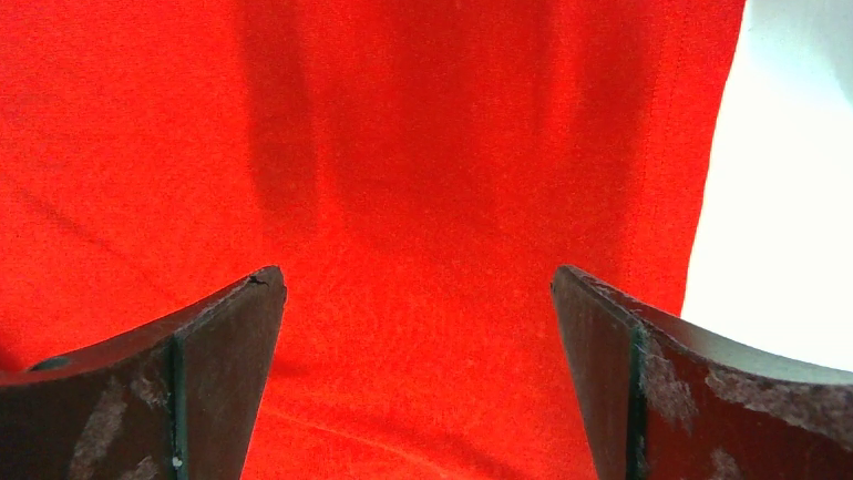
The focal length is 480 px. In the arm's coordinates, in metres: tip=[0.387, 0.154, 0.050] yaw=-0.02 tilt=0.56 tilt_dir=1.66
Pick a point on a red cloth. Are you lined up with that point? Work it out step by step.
Red cloth: at (410, 122)
Going straight down, the gripper lands at: (427, 226)
Gap right in the image ≈ -0.006 m
Gap up in the image ≈ 0.042 m
Image right, in the arm's axes = (cos(yaw), sin(yaw)) = (cos(-0.02), sin(-0.02)) = (1.000, -0.020)
Image up, in the arm's axes = (-sin(yaw), cos(yaw)) = (0.020, 1.000)
Move = gap right × image right + gap up × image up = -0.006 × (1.000, -0.020) + 0.042 × (0.020, 1.000) = (-0.005, 0.042) m
Target = tip + move = (0.387, 0.154) + (-0.005, 0.042) = (0.382, 0.196) m
Distance to move = √((-0.005)² + 0.042²) = 0.042 m
Lined up (within 0.02 m)? 0.042 ≥ 0.02, so no
